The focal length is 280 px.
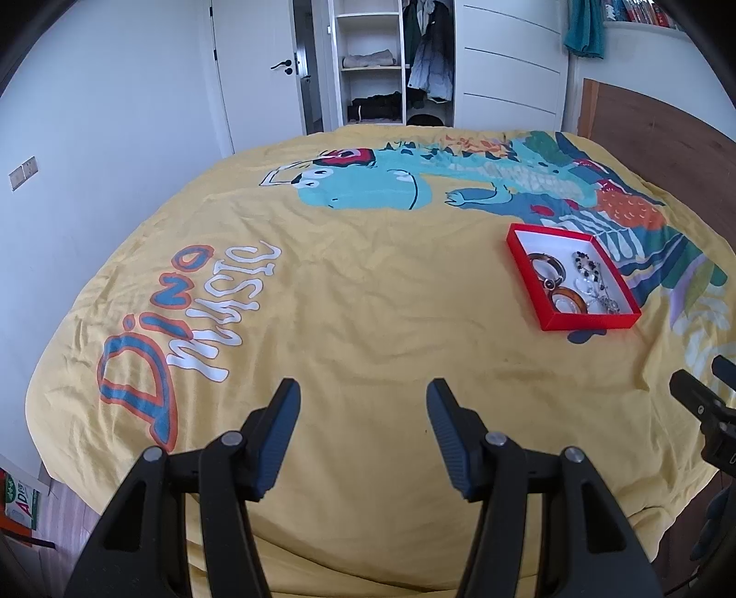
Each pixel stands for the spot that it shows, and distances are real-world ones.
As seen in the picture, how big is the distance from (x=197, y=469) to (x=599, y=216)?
2.869ft

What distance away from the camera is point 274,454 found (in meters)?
0.078

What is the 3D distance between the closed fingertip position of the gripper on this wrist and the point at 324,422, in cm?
15.4

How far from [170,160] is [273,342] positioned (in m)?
1.984

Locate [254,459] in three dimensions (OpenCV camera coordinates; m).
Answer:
(-0.031, 0.043, 0.068)

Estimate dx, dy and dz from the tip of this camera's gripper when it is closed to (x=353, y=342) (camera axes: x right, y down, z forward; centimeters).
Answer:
(-1.3, 0.3, 20.2)

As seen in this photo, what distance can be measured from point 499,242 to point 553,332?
0.203 meters

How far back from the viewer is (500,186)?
0.625m

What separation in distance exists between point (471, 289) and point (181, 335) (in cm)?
41.5

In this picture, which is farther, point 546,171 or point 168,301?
point 546,171

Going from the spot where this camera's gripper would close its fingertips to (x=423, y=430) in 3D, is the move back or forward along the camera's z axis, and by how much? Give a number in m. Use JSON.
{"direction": "forward", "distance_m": 0.120}

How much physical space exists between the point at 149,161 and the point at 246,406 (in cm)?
190.6

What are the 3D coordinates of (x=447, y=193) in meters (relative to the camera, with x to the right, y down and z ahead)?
(0.189, -0.265, 0.589)

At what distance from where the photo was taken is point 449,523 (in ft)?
0.604

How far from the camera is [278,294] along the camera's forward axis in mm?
392

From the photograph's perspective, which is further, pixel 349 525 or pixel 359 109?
pixel 359 109

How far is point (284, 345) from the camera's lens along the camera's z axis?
1.074ft

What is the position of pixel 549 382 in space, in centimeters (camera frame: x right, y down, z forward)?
(21.5, 8.4, 27.0)

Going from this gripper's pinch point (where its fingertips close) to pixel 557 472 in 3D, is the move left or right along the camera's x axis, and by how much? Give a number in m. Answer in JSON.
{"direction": "right", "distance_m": 0.057}

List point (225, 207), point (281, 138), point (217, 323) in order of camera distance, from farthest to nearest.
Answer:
point (281, 138) > point (225, 207) > point (217, 323)

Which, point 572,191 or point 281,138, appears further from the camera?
point 281,138

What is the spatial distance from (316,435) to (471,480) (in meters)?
0.214

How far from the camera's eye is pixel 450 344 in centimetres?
32.4

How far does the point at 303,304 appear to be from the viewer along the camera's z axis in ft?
1.243

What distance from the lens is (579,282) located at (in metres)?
0.382

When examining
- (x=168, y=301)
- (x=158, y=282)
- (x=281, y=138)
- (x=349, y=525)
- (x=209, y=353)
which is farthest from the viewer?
(x=281, y=138)

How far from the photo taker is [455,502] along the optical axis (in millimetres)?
198
